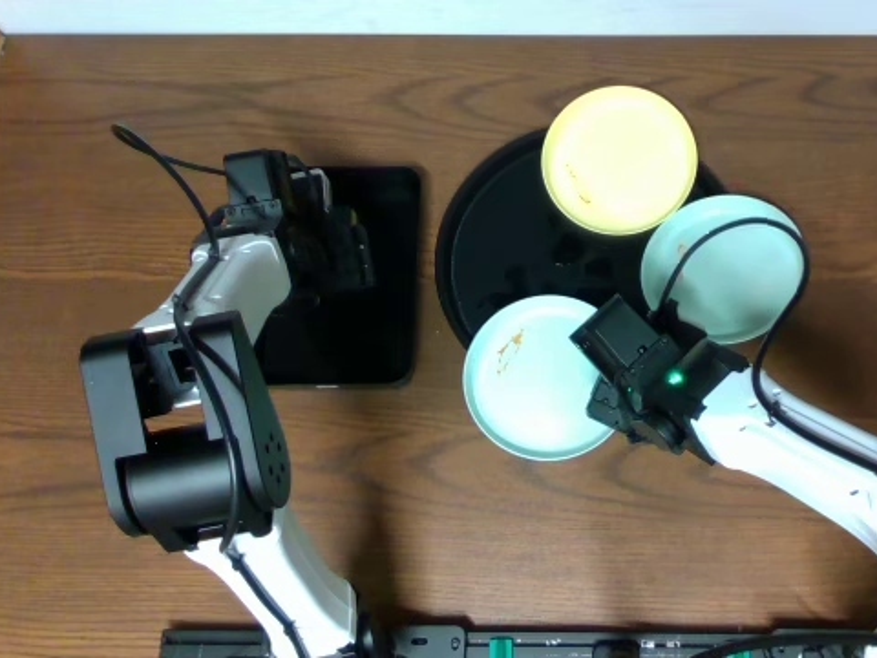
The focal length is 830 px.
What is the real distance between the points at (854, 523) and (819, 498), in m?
0.028
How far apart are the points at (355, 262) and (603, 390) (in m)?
0.295
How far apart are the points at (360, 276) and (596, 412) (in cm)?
29.1
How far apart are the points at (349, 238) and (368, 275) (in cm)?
4.5
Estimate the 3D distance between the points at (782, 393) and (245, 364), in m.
0.347
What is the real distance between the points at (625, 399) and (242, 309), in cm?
33.9
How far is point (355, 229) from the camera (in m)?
0.892
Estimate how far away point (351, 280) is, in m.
0.868
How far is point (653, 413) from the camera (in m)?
0.625
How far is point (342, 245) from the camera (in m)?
0.866
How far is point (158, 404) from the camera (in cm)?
53.1
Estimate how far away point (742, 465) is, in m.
0.585
